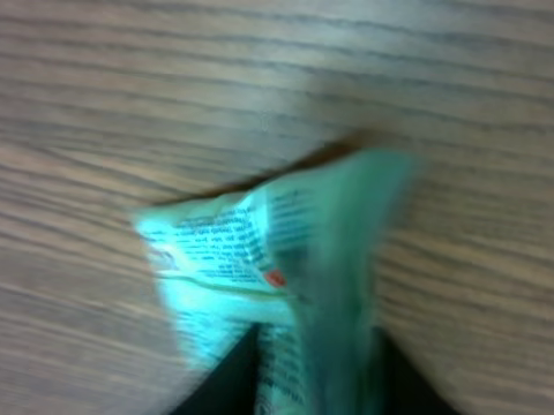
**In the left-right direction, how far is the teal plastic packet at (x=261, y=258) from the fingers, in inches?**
left 0.9 in

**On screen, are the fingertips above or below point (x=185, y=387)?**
above

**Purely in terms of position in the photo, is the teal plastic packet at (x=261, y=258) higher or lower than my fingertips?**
higher

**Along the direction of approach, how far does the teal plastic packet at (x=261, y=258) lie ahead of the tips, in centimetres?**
about 5.1 cm

